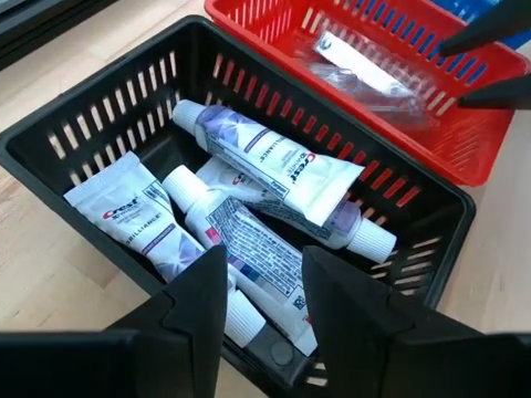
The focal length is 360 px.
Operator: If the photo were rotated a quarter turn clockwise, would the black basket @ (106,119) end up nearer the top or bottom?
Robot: top
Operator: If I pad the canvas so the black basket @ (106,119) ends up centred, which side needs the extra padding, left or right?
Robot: left
